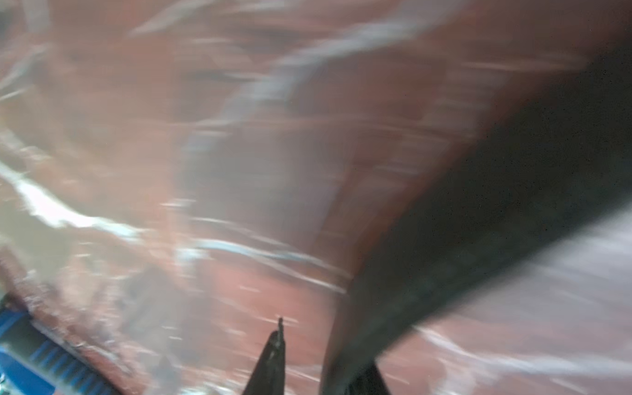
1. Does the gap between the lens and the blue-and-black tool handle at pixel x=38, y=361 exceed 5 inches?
Yes.
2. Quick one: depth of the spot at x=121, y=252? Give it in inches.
5.7 inches.
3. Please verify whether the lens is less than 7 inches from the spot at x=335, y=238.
Yes.
